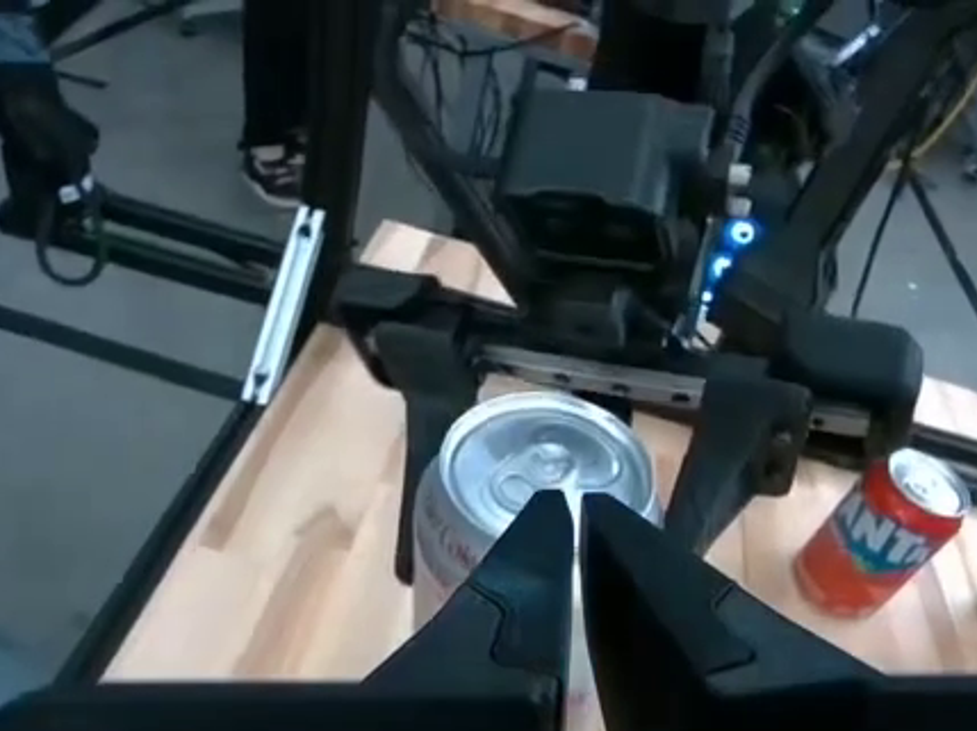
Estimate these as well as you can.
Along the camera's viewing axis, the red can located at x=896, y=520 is 46.1 cm out.
